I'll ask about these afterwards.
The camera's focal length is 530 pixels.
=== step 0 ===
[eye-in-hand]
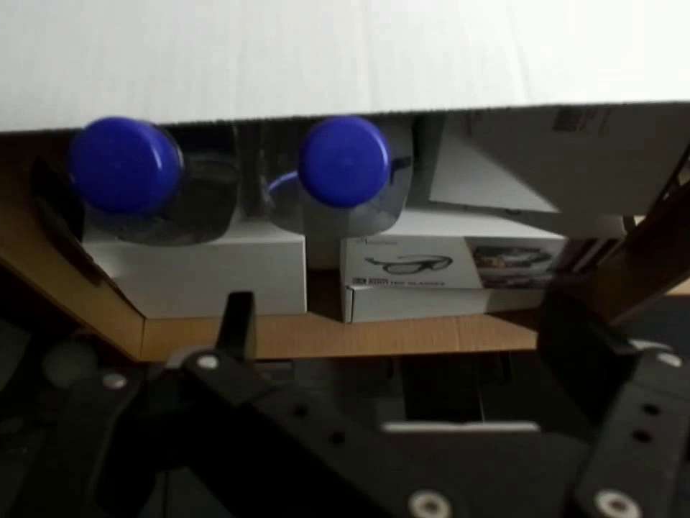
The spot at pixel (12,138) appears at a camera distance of 10.4 inches.
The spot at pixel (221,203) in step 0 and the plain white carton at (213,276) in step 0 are 7.0 inches apart.
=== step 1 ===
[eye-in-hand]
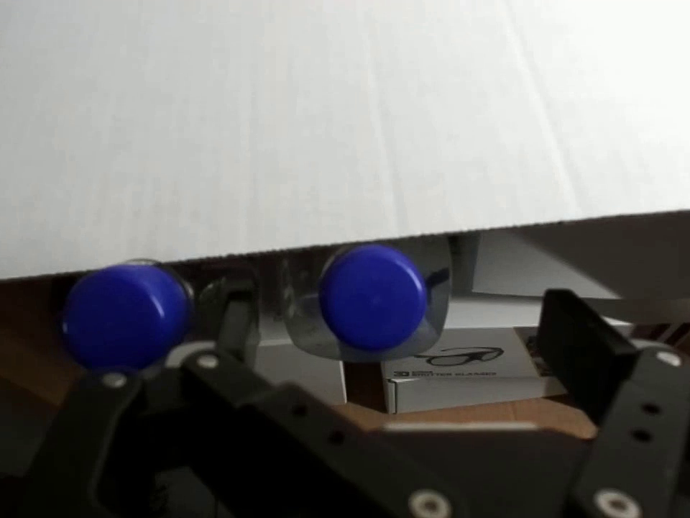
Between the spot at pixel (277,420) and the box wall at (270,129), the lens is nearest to the spot at pixel (277,420).
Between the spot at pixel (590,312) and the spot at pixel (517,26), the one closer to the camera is the spot at pixel (590,312).
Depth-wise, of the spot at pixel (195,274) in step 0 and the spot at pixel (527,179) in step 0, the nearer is the spot at pixel (527,179) in step 0.
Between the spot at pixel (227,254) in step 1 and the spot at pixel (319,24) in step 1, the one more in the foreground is the spot at pixel (227,254) in step 1.
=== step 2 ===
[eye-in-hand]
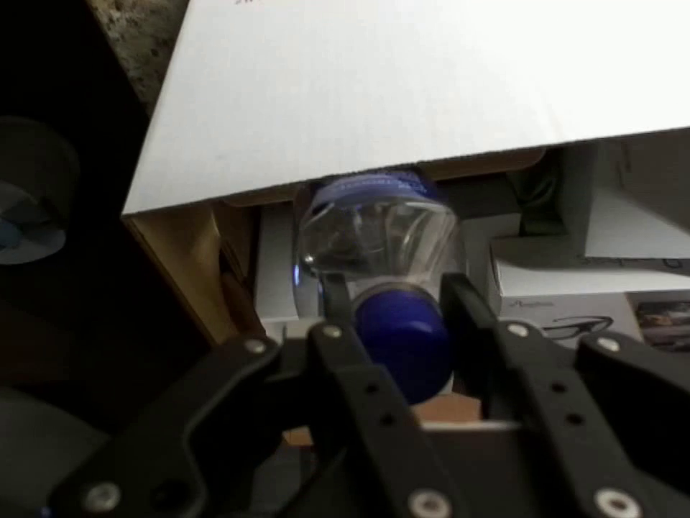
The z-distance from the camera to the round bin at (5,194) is 60.7 inches.
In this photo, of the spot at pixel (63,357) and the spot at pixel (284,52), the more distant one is the spot at pixel (63,357).
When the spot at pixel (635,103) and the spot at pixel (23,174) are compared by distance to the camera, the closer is the spot at pixel (635,103).
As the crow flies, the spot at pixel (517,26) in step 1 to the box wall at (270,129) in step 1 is 3.8 inches.
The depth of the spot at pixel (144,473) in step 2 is 3.2 inches.
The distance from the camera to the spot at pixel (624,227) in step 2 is 12.8 inches.
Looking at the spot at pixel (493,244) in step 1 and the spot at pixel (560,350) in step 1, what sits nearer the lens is the spot at pixel (560,350) in step 1.
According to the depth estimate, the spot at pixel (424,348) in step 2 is 5.8 inches from the camera.
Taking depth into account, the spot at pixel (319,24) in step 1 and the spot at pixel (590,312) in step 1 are 5.6 inches apart.
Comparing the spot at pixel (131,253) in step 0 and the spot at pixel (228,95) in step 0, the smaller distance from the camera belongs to the spot at pixel (228,95) in step 0.
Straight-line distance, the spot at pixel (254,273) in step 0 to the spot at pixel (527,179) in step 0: 7.6 inches.
